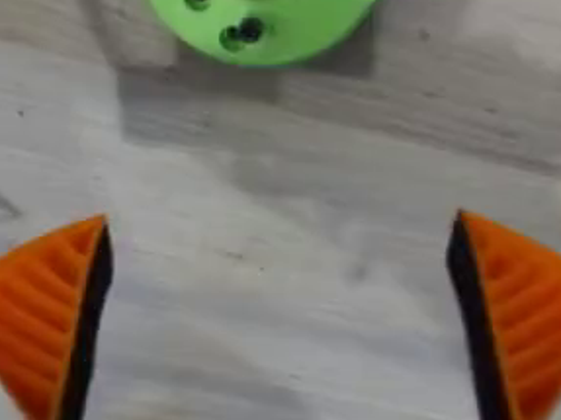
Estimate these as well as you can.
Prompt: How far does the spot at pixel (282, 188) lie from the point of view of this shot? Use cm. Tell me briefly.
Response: 30.9 cm.

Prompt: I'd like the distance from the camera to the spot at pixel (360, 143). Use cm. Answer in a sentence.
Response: Its depth is about 29.8 cm.

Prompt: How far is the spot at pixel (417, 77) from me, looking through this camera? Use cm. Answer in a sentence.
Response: That's 28.3 cm.

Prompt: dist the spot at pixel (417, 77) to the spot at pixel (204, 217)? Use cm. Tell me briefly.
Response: Somewhere around 11.0 cm.

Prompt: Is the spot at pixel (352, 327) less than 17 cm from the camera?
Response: Nope

